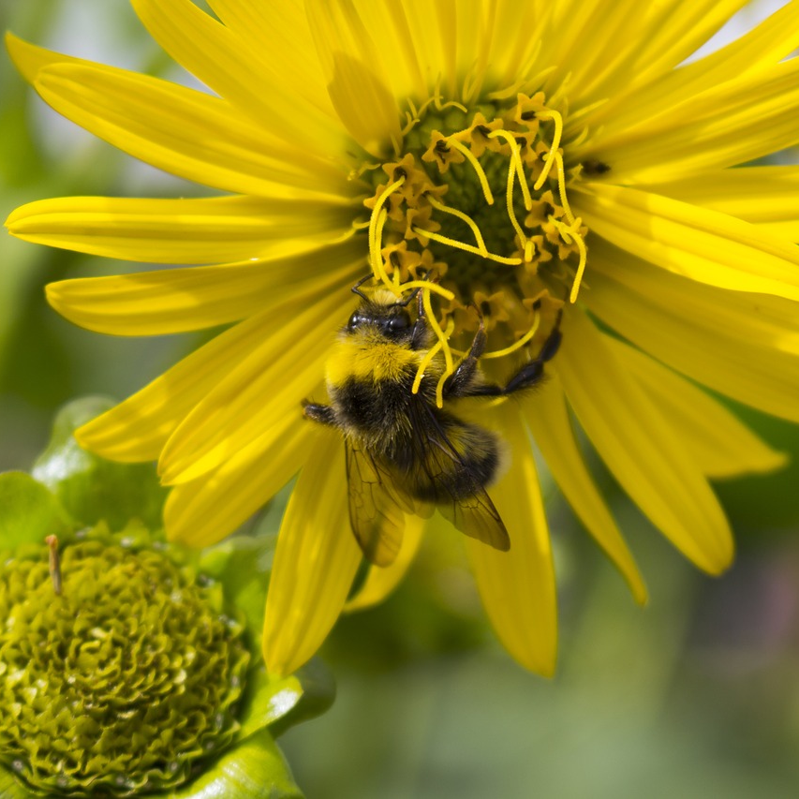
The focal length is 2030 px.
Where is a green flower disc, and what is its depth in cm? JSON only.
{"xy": [99, 670], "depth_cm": 13.2}
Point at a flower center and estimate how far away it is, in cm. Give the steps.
Location: (480, 220)
Endpoints: (467, 107), (491, 357)
Apparent span = sqrt((491 - 467)^2 + (357 - 107)^2) = 251 px
True span: about 1.8 cm
Distance = focal length * true span / apparent span = 2030 * 1.8 / 251 = 14.6 cm
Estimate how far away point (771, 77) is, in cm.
13.5
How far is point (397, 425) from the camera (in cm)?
14.5
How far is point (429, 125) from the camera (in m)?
0.144
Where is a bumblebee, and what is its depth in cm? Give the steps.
Location: (413, 427)
Endpoints: (382, 288), (456, 528)
Apparent span = sqrt((456 - 382)^2 + (528 - 288)^2) = 251 px
True span: about 1.8 cm
Distance = focal length * true span / apparent span = 2030 * 1.8 / 251 = 14.6 cm
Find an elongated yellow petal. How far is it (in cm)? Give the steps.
Location: (183, 226)
Endpoints: (6, 226), (353, 230)
Apparent span = sqrt((353 - 6)^2 + (230 - 226)^2) = 347 px
True span: about 2.3 cm
Distance = focal length * true span / apparent span = 2030 * 2.3 / 347 = 13.5 cm
